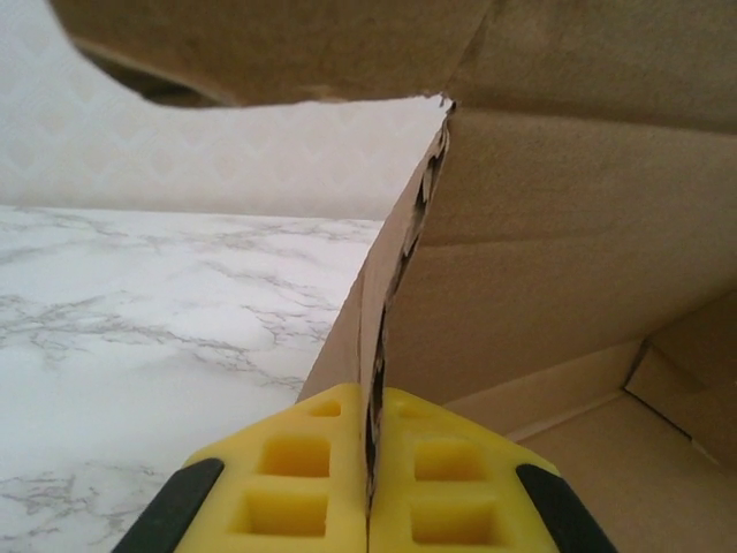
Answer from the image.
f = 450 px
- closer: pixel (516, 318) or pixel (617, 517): pixel (516, 318)
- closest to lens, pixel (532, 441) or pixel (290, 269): pixel (532, 441)
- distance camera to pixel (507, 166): 8.4 cm
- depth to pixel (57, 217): 44.1 cm
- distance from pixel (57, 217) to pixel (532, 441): 46.7 cm
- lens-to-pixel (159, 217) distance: 47.3 cm
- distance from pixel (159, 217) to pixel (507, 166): 46.1 cm
